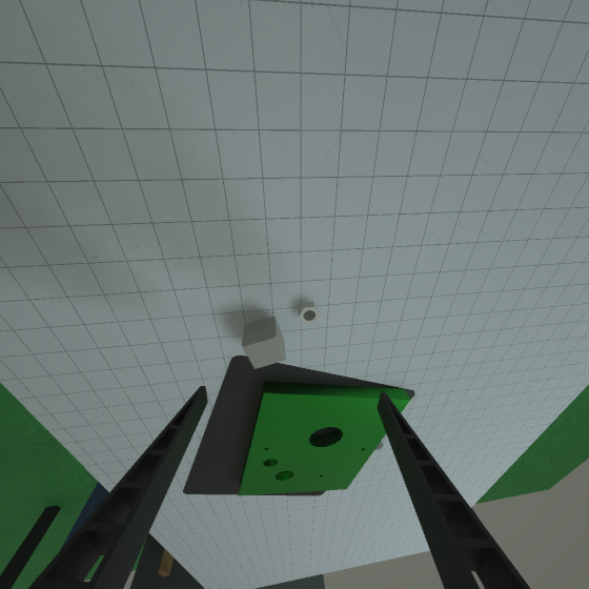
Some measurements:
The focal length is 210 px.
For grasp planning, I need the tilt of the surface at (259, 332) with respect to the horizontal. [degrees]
90

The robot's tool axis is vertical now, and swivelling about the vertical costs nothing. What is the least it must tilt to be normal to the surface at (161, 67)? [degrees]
0

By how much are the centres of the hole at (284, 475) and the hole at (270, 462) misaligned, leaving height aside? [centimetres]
4.3

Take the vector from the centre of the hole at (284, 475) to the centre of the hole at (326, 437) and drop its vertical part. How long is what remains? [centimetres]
9.6

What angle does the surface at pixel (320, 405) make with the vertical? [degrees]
90

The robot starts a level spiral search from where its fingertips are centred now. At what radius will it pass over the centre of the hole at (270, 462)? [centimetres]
20.1

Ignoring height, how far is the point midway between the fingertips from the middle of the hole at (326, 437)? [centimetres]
16.6

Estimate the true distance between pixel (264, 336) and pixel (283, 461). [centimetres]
21.0

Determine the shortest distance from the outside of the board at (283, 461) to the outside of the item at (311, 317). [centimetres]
8.1

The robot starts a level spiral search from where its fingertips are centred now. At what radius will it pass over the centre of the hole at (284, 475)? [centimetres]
24.0

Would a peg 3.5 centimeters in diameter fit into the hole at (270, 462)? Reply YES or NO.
NO

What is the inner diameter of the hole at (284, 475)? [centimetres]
2.6

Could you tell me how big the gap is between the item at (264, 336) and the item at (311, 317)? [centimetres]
1.9

